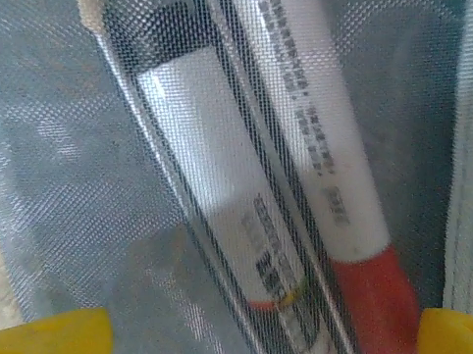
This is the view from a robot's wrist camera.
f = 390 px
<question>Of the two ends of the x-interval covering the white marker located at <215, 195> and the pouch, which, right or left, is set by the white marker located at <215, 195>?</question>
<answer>right</answer>
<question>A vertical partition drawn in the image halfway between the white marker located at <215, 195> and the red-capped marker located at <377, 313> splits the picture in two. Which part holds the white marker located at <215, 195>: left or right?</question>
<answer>left</answer>
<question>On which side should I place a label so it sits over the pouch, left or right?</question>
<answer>left</answer>
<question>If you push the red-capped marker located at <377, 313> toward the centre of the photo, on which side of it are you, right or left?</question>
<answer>right</answer>
